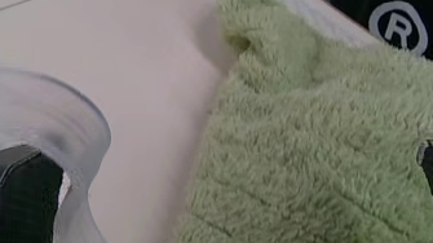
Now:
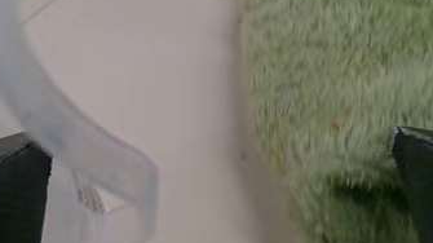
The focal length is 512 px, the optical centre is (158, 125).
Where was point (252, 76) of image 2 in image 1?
[194, 196]
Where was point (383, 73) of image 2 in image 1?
out of view
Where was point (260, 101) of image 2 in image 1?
[190, 227]
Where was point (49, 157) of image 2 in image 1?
on the gripper
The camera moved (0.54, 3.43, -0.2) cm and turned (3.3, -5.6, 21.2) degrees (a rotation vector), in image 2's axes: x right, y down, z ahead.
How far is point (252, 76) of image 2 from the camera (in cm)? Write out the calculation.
In image 1: (194, 196)
Lens distortion: small
Corrected for the turn = (194, 196) rotated by (-3.3, 5.6, -21.2) degrees = (274, 199)
Parallax in y = 199 - 76 = 123 px
Pixels from centre = 199 - 125 = 74 px
Depth = (focal length × move down - pixels from centre × move ahead) / parallax = (512 × 3.43 - 74 × (-0.2)) / 123 = (1756.16 - (-14.8)) / 123 = 1770.96 / 123 = 14.4 cm
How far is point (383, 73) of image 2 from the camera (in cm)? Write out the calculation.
In image 1: out of view, so can't triangulate
Depth by eye ≈ 11.2 cm
